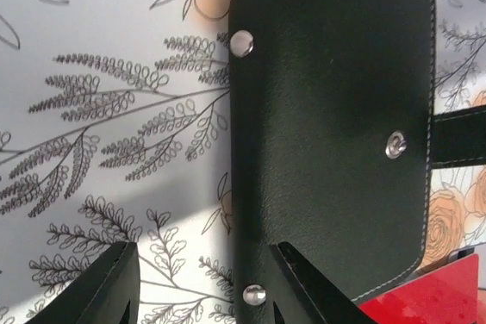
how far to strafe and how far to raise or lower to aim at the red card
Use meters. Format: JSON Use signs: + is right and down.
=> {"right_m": 0.100, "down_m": 0.070}
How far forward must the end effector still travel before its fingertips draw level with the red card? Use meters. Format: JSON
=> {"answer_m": 0.045}
